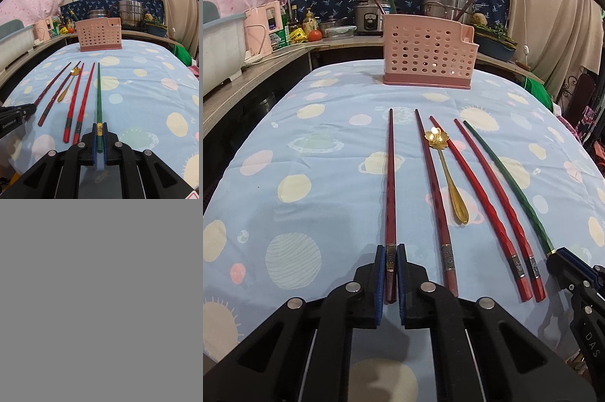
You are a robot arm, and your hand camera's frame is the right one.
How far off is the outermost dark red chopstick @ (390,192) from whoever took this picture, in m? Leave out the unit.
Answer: 0.161
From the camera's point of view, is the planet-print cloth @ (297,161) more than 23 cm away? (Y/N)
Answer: N
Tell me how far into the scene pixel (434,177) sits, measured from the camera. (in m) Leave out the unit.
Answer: 0.175
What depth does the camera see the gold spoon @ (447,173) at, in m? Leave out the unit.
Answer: 0.182
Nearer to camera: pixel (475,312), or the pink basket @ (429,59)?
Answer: pixel (475,312)
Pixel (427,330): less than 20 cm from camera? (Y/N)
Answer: Y
